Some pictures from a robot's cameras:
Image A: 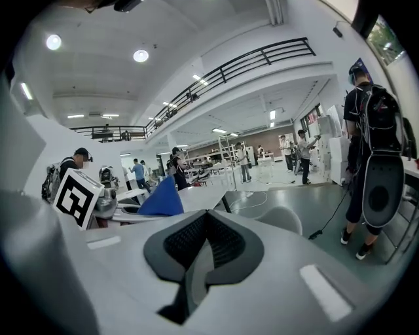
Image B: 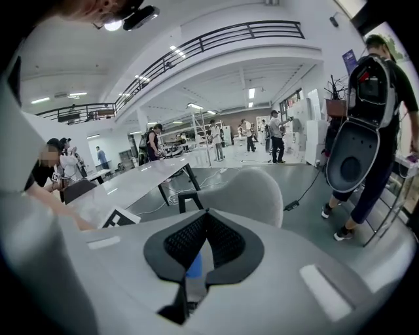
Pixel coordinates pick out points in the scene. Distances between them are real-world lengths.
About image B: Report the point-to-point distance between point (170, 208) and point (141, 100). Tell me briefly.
~11.4 feet

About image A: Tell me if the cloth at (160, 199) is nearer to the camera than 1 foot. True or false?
true

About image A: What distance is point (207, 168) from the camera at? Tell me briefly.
Close to 10.3 feet.

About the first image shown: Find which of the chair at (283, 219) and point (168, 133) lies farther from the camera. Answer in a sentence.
That would be point (168, 133).

